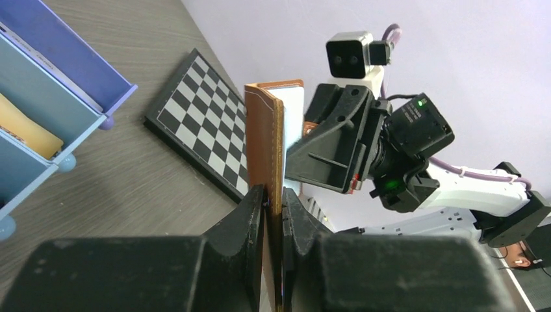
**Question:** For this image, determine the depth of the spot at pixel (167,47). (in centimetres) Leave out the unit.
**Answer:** 58.8

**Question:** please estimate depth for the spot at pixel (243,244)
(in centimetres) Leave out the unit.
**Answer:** 7.1

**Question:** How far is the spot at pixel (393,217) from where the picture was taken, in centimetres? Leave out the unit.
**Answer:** 84.3

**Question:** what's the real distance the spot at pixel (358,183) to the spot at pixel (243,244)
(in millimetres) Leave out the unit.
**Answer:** 209

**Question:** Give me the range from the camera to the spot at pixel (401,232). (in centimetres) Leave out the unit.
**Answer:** 51.8

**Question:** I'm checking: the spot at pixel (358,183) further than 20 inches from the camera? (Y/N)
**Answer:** N

